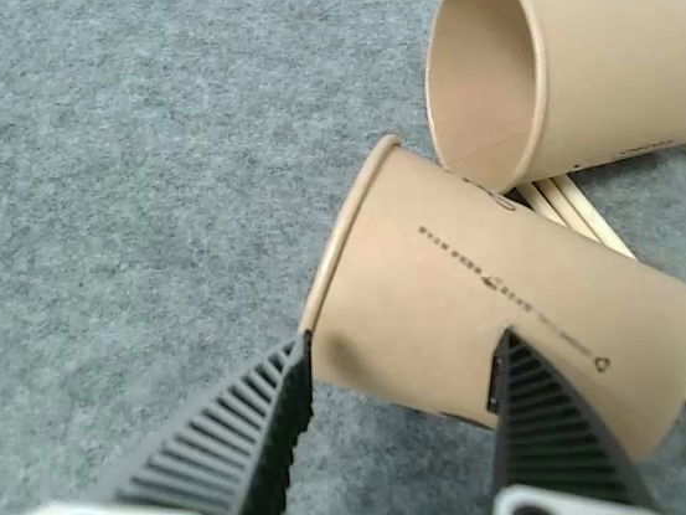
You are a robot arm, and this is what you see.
1. How far away from the viewer does point (593,214) sit (mm)?
About 191 mm from the camera.
2. How far away from the viewer does point (391,111) sit (mm)?
About 231 mm from the camera.
3. How far away from the viewer does point (493,322) sit (mm)?
About 123 mm from the camera.
4. How far away from the viewer does point (107,36) sit (mm)?
About 264 mm from the camera.
5. How far away from the viewer does point (676,153) sit (mm)?
About 210 mm from the camera.
6. How far away from the viewer does point (257,17) sit (mm)?
About 265 mm from the camera.
7. What's the range from the camera to point (186,293) (mm)?
195 mm.
